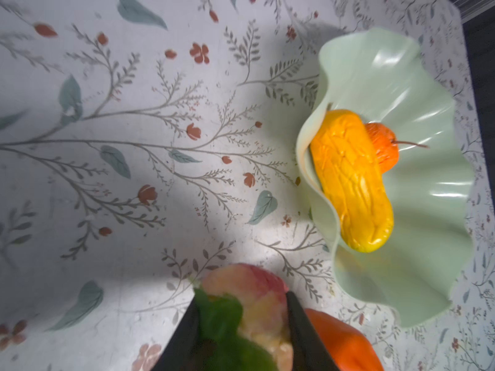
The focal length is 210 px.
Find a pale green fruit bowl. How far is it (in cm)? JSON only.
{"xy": [377, 83], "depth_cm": 20.6}
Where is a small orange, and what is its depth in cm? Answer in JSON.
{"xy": [350, 349], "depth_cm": 12.3}
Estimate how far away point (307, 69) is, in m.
0.218
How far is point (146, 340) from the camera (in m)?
0.128
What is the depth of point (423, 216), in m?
0.227
